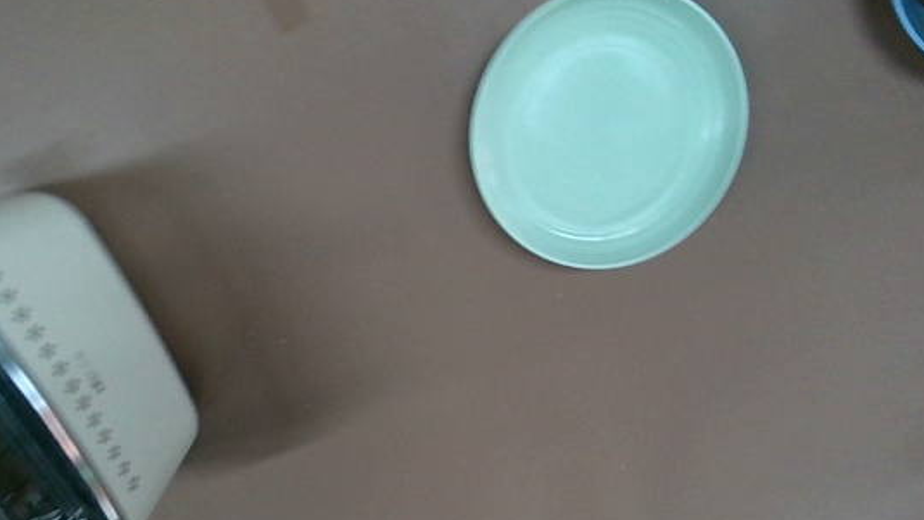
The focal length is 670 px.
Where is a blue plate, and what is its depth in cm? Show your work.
Pixel: (608, 128)
Edges: (470, 124), (746, 124)
Size in pixels = 746 − 470 = 276 px
Real size ≈ 20.3 cm
Distance = focal length × real size / size in pixels = 670 × 20.3 / 276 = 49.3 cm
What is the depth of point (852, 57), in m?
0.484
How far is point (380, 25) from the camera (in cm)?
47.8
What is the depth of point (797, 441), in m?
0.610
